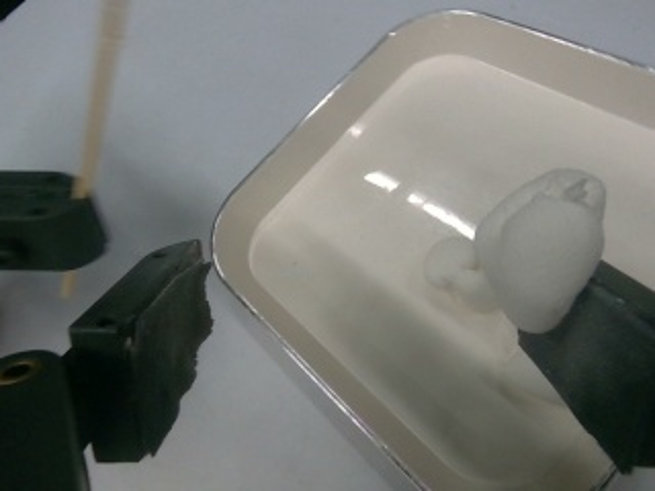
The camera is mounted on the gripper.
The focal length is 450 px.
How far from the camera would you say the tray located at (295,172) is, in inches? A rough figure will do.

Maybe 8in.

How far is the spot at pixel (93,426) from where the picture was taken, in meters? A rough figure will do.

Its depth is about 0.07m.

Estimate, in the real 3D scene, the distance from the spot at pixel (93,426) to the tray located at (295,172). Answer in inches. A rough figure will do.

Somewhere around 5in.

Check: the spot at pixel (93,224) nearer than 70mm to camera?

No.

